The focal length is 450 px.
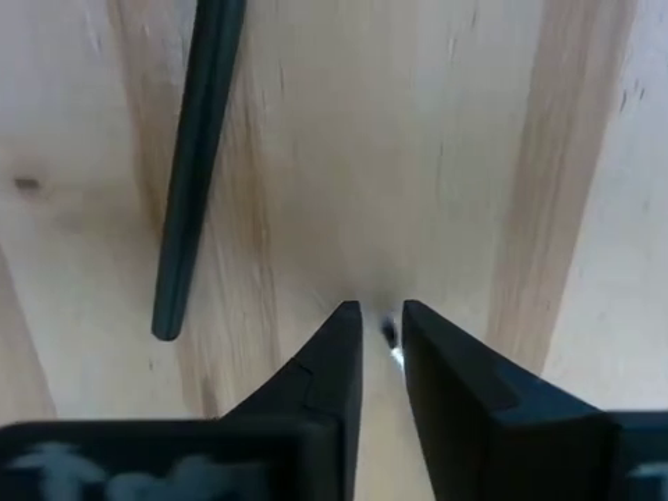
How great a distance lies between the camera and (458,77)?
89 millimetres

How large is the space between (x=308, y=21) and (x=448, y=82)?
0.030 meters

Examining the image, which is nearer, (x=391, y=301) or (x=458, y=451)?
(x=458, y=451)

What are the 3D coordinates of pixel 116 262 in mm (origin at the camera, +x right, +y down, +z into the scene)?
(-48, 3, 102)

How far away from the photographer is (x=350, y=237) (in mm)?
103

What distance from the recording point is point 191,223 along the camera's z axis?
9.6 centimetres

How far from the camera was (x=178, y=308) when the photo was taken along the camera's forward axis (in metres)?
0.105

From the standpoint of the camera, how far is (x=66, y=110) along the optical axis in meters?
0.088

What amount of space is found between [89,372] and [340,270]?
68 mm

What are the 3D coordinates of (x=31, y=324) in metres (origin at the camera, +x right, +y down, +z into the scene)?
(-0.071, 0.017, 0.107)

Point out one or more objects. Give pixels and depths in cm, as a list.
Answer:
- thin brush (390, 334): 11.5 cm

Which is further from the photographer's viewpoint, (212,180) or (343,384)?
(212,180)

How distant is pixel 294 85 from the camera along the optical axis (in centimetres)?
8.8

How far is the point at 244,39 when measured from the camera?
84mm

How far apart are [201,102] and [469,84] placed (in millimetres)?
53

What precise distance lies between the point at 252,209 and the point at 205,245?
1.4cm

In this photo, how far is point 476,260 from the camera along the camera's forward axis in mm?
107
